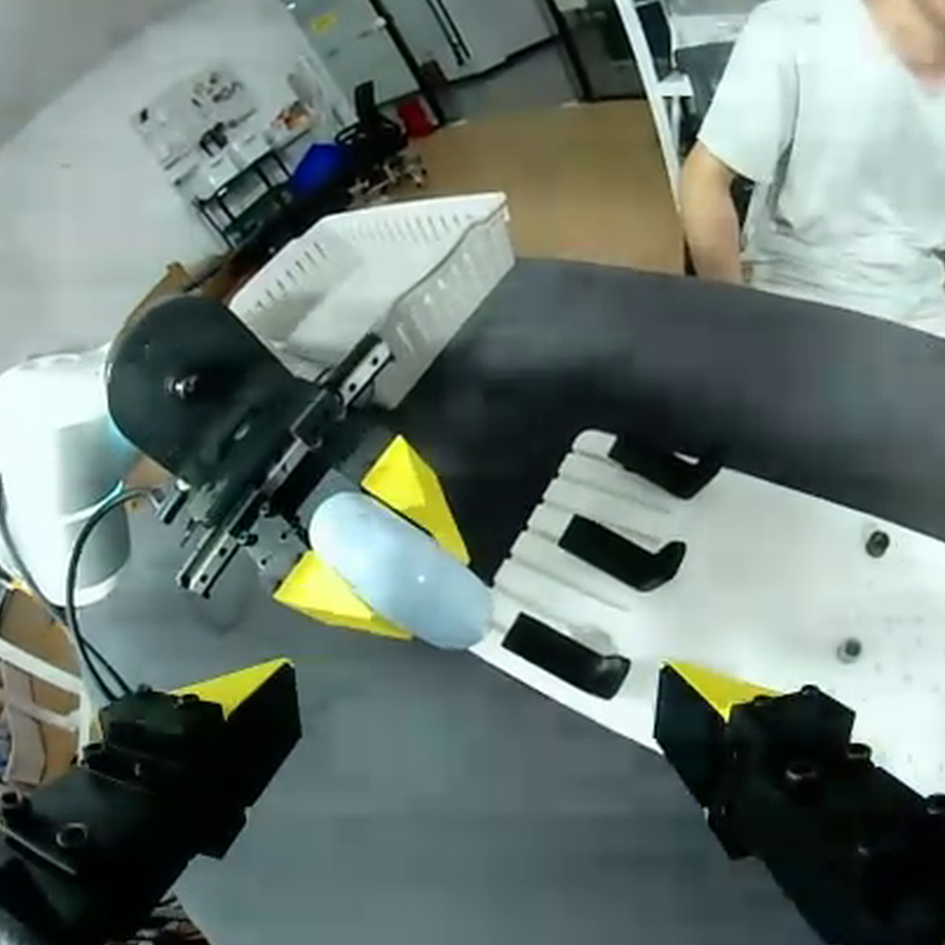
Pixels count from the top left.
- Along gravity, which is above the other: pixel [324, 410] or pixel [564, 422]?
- It's pixel [324, 410].
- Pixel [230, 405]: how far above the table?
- It's 175 millimetres up.
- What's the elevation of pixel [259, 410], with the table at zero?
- Its height is 164 millimetres.
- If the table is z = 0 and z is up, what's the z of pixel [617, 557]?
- Its height is 28 millimetres.
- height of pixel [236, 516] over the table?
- It's 152 millimetres up.
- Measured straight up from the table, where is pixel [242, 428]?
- It's 165 millimetres up.
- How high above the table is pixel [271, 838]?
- Its height is 0 millimetres.
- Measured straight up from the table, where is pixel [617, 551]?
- Its height is 29 millimetres.
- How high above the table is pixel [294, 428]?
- Its height is 157 millimetres.
